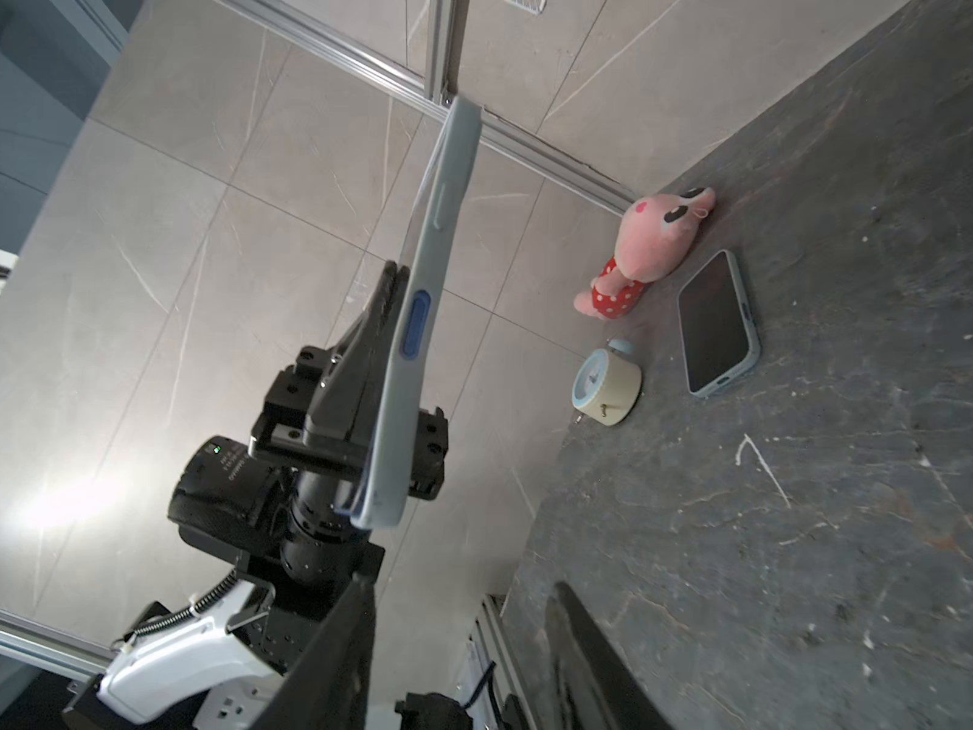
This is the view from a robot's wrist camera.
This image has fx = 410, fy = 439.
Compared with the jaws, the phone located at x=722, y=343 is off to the right.
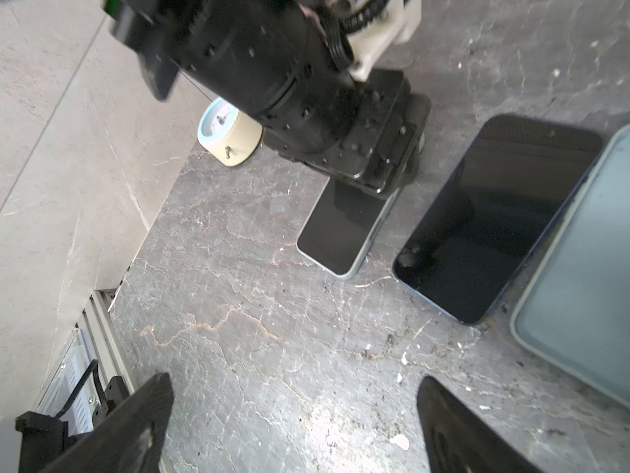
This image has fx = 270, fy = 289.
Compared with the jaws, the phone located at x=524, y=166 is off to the right.
